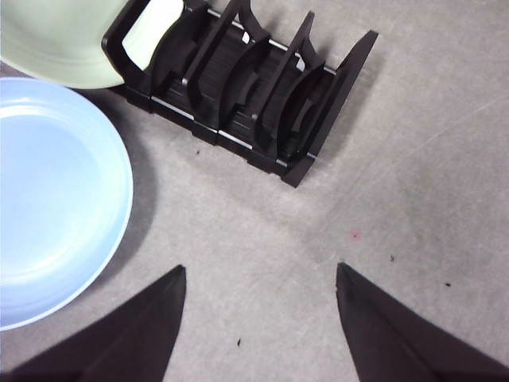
Q1. Find the left/right offset of the blue plate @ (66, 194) relative to the tips of the gripper.
A: 6.3 in to the right B: 6.3 in to the left
A1. B

Q2. How far forward until the jaws are level with the blue plate?
A: 6.8 in B: 13.3 in C: 25.9 in
A2. A

Q3. How far is the rack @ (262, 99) from where the fingertips are?
A: 3.0 in B: 6.5 in
A3. B

